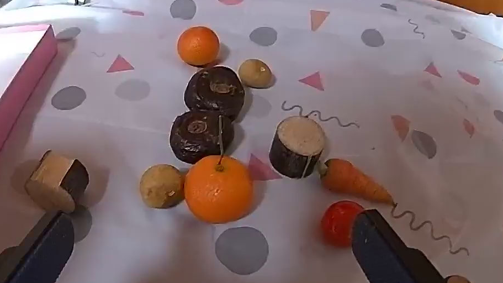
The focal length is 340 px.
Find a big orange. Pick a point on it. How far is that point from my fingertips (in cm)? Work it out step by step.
Where the fingertips would meet: pixel (213, 202), depth ≈ 12.9 cm
Big orange: pixel (217, 182), depth ≈ 18.3 cm
Ahead = object depth − fingertip depth = 18.3 − 12.9 = 5.4 cm
Right of the fingertips ≈ 0.3 cm
Down from the fingertips ≈ 0.3 cm
Total distance = √(ahead² + right² + down²) = √(5.4² + 0.3² + 0.3²) = 5.4 cm
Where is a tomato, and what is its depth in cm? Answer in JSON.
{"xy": [337, 224], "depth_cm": 18.0}
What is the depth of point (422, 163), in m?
0.237
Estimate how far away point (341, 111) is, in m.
0.284
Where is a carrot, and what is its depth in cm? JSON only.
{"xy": [340, 177], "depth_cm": 21.1}
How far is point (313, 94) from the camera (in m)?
0.302
